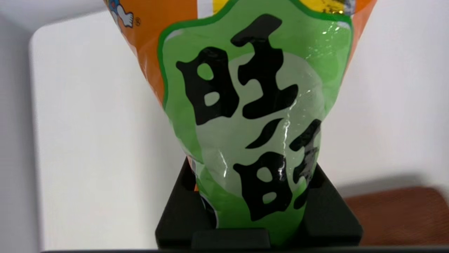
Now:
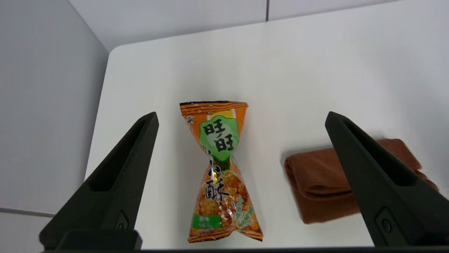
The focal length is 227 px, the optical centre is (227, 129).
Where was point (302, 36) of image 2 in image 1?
out of view
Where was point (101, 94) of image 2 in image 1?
[39, 106]
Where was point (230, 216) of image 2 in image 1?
out of view
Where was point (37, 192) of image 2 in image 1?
out of view
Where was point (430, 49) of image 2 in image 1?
out of view
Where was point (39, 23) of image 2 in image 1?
out of view
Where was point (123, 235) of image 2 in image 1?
on the gripper
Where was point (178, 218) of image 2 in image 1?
out of view
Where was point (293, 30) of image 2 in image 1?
out of view
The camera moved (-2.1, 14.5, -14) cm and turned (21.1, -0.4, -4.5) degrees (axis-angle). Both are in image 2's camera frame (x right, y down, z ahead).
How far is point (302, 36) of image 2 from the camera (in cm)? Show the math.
Match in image 1: out of view, so can't triangulate
Depth by eye ~ 49.6 cm
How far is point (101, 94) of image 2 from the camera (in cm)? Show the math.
Match in image 1: (39, 106)
Lens distortion: small
Corrected for the turn = (39, 106) rotated by (-21.1, 0.4, 4.5) degrees = (37, 176)
Disparity in y = 176 - 94 = 82 px
Pixels from centre = 176 - 129 = 47 px
Depth = (focal length * move down - pixels from centre * move ahead) / disparity = (227 * 14.5 - 47 * (-14)) / 82 = (3291.5 - (-658)) / 82 = 3949.5 / 82 = 48.2 cm
